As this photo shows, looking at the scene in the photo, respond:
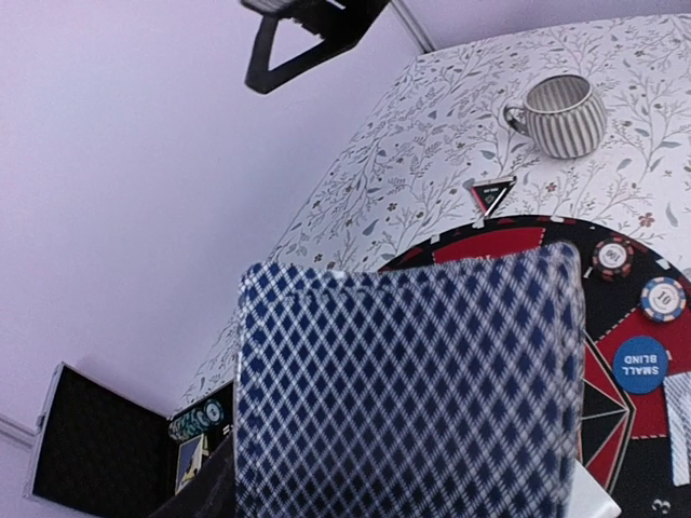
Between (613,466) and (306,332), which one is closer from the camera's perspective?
(306,332)

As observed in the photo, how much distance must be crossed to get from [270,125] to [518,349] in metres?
0.669

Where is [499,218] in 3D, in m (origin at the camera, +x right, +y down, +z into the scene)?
(0.181, -0.042, 0.398)

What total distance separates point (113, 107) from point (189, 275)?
31.1cm

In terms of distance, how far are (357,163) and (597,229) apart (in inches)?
18.12

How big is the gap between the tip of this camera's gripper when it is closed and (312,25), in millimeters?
211

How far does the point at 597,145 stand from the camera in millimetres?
350

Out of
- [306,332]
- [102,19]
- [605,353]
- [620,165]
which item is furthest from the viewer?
[102,19]

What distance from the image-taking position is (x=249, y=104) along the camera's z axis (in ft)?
2.026

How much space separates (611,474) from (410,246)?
0.347 metres

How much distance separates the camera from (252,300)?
3.11 inches

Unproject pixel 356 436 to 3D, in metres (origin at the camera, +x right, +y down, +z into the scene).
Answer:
(0.003, 0.034, 0.063)

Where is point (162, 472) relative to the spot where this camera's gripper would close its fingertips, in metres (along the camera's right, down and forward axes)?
(-0.274, 0.279, 0.353)

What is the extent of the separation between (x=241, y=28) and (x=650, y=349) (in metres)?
0.747

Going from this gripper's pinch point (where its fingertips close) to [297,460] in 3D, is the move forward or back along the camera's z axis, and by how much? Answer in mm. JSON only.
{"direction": "back", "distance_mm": 28}

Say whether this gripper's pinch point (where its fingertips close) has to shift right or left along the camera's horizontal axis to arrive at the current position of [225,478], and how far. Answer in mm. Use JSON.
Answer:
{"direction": "left", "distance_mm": 25}

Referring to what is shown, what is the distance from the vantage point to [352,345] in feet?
0.222

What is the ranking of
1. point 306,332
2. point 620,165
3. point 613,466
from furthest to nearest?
point 620,165
point 613,466
point 306,332

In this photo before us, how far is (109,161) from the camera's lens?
485 mm

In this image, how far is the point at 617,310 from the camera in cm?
25.5

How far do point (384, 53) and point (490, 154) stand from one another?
484 mm

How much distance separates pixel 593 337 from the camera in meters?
0.258

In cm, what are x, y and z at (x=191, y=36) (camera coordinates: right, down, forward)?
(-26.1, -37.9, 52.5)

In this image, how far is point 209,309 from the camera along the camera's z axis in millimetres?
627

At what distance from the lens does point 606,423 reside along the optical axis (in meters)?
0.213

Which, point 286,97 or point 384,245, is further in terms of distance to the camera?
point 286,97

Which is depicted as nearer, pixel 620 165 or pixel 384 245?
pixel 620 165
